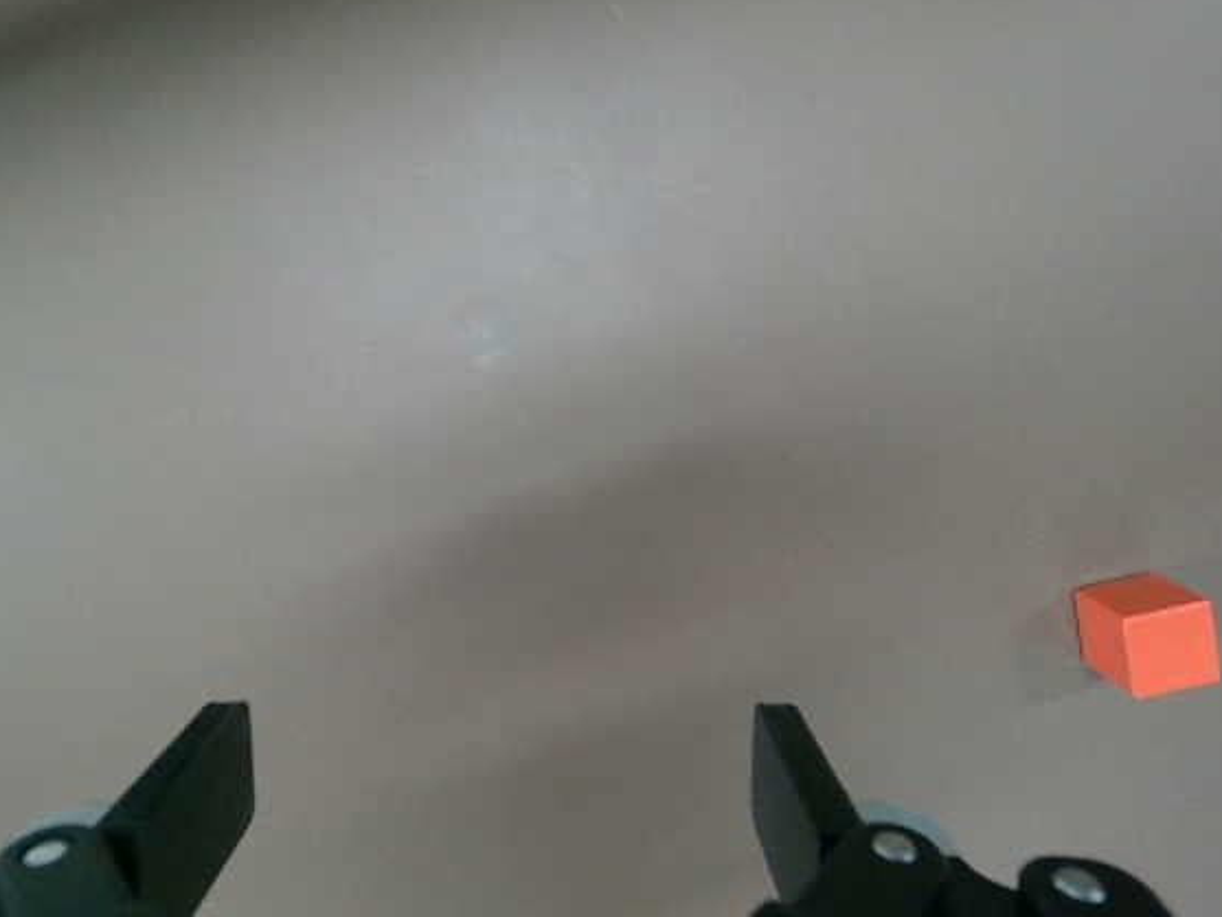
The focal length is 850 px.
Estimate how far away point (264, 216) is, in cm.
49.0
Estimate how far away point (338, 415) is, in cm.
50.4
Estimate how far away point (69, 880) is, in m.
0.098
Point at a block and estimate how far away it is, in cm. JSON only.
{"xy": [1146, 630], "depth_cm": 47.0}
